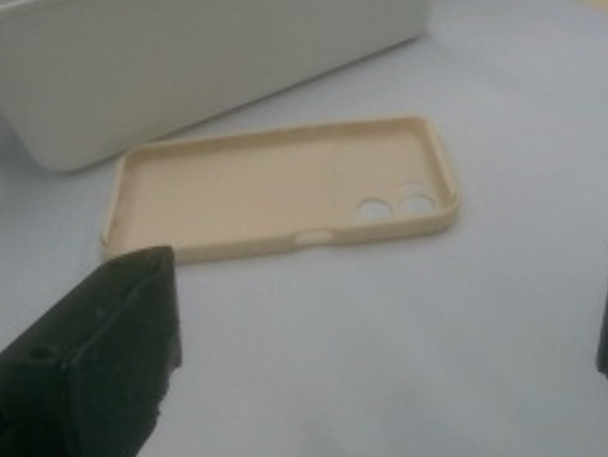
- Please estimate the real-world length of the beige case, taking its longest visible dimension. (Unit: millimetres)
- approximately 171 mm
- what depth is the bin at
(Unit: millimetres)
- approximately 281 mm
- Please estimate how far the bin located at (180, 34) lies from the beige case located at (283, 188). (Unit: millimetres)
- approximately 94 mm
